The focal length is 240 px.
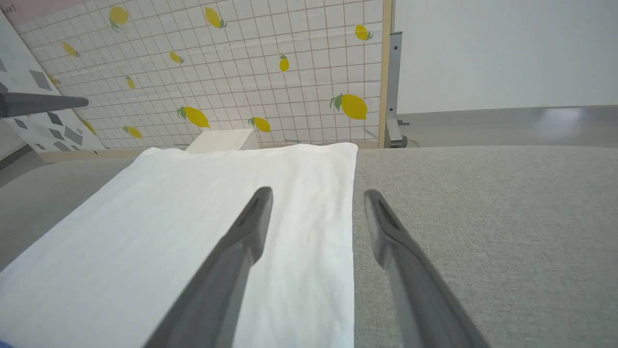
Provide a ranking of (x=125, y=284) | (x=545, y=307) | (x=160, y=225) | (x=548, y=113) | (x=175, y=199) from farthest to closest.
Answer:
(x=548, y=113) > (x=175, y=199) > (x=160, y=225) > (x=125, y=284) > (x=545, y=307)

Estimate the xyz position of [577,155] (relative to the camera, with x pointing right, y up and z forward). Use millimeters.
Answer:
(310, 21, 261)

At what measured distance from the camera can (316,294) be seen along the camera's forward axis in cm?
16.8

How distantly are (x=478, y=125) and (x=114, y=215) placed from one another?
1144 millimetres

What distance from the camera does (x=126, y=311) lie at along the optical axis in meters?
0.176

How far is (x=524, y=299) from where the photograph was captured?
0.486 feet

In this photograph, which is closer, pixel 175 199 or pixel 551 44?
pixel 175 199

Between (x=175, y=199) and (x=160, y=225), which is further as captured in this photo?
(x=175, y=199)

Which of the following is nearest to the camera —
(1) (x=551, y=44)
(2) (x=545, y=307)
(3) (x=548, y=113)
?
(2) (x=545, y=307)

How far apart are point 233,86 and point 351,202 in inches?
28.31

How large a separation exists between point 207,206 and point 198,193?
3.4 centimetres

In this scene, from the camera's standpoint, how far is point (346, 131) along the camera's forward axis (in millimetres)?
840

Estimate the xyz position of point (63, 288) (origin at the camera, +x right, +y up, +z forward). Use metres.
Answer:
(-0.219, -0.102, 0.199)

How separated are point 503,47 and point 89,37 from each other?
1379 mm

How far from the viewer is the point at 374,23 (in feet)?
2.033

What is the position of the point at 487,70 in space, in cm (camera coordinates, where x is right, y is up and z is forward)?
(60.6, 35.2, 79.1)

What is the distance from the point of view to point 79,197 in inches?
12.70

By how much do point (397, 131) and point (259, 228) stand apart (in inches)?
34.07

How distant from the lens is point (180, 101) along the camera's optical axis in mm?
880

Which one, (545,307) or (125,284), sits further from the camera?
(125,284)

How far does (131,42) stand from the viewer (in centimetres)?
76.0

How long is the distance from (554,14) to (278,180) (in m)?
0.982

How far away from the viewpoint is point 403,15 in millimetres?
736
